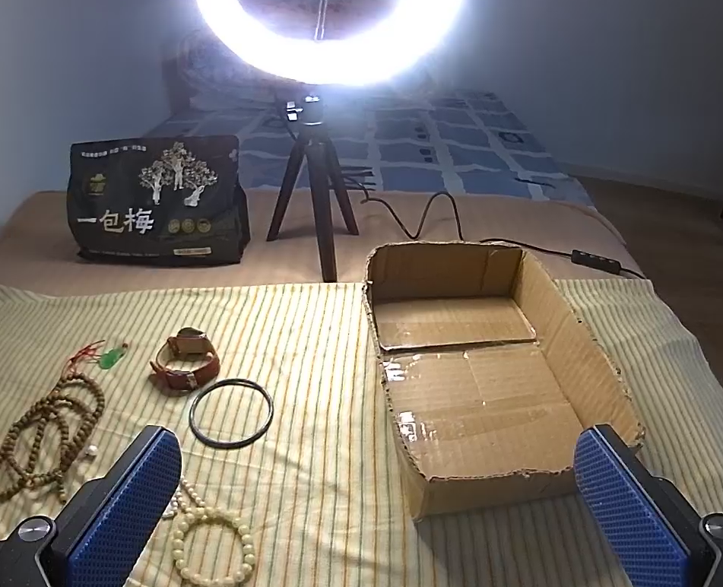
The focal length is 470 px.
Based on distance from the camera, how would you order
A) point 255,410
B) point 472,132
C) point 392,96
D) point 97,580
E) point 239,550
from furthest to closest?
point 392,96, point 472,132, point 255,410, point 239,550, point 97,580

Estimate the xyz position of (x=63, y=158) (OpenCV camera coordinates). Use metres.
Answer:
(-0.590, -0.264, 0.761)

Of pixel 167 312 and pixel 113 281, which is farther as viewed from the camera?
pixel 113 281

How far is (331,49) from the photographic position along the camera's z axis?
424 millimetres

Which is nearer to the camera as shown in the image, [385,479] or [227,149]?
[385,479]

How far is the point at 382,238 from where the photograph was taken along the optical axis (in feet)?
1.991

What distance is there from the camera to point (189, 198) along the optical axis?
0.513 meters

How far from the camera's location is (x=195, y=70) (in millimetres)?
1129

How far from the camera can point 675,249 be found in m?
1.301

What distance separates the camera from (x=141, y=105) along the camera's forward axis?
3.416 feet

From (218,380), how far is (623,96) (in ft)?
6.141

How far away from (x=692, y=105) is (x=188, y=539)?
2191mm

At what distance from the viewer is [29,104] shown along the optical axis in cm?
62.3

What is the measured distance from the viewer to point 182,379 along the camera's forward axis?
1.220ft

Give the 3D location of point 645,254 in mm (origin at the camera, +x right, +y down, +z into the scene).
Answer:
(881, -122, 1265)

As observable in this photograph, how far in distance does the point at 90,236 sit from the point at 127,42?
2.287ft

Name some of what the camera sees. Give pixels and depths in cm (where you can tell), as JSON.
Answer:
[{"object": "empty cardboard box", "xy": [483, 366], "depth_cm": 40.4}, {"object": "bracelet", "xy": [211, 550]}, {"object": "cable", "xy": [456, 214]}]

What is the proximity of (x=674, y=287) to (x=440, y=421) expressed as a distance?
114.3cm
